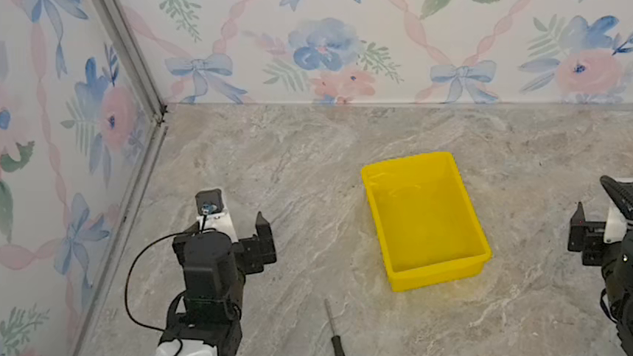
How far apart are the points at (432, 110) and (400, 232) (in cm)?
32.7
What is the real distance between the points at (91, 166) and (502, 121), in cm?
82.5
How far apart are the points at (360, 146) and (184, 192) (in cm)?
36.4
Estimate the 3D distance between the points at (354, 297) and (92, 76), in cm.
63.1
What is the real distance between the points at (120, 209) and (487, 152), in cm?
76.1
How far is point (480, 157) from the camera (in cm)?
114.0
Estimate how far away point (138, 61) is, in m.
1.142
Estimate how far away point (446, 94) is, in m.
1.246
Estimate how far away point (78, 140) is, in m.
0.972
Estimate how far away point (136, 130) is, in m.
1.197
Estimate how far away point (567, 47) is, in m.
1.144
